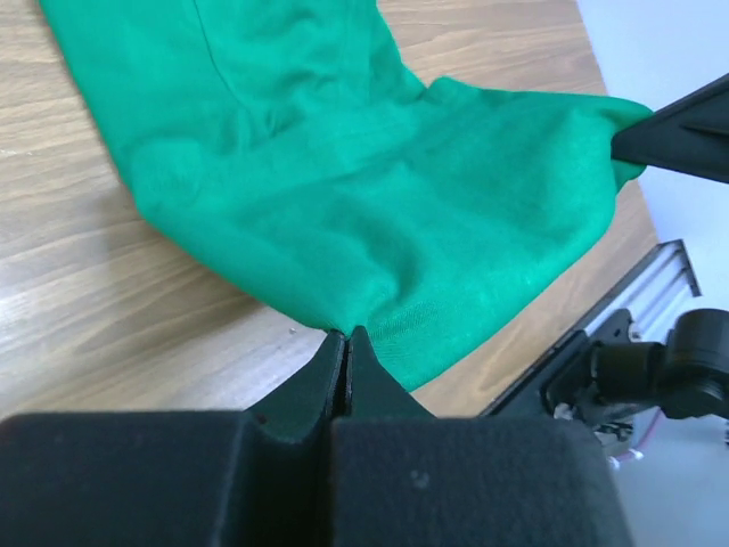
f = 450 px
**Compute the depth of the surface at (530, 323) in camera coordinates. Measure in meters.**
0.432 meters

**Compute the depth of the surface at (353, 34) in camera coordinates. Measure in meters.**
0.341 meters

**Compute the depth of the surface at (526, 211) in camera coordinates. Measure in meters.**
0.219 meters

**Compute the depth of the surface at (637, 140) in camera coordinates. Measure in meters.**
0.251 meters

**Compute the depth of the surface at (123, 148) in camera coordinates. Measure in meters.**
0.241 meters

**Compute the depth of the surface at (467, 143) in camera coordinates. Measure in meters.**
0.270 meters

